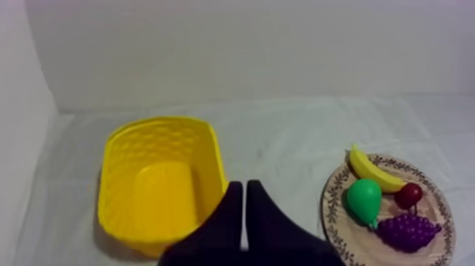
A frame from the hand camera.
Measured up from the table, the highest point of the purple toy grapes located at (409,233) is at 54 mm.
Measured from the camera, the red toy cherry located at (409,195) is 470 mm away.
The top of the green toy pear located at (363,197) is 56 mm above the table.
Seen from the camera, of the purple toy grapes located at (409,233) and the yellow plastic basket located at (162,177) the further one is the yellow plastic basket.
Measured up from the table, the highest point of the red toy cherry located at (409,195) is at 47 mm.
